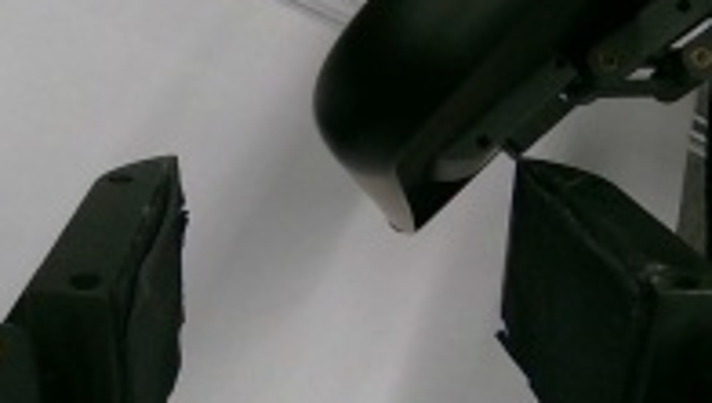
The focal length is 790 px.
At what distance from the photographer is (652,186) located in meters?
0.346

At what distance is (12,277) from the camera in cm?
23.9

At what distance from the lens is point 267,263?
0.269 metres

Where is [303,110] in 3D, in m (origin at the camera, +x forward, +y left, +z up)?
(0.309, 0.021, 0.035)

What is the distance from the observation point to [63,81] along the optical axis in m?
0.283

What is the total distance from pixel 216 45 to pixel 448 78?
0.845 feet

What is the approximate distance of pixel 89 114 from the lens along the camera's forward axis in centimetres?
27.9

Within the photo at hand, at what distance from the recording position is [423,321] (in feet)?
0.904

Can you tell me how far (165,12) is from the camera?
315 mm

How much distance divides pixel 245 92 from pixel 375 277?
0.089 meters

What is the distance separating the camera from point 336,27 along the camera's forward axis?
0.339 meters

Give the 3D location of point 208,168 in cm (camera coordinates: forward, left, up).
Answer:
(28.2, 5.3, 1.2)

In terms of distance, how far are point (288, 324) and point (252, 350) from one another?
0.015 m

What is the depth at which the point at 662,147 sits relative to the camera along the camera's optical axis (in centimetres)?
36.1

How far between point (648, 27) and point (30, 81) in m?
0.206

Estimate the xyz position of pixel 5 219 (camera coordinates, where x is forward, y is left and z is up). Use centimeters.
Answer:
(24.8, 11.4, -0.6)

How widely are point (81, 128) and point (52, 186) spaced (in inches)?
1.04

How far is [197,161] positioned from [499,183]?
4.74 inches
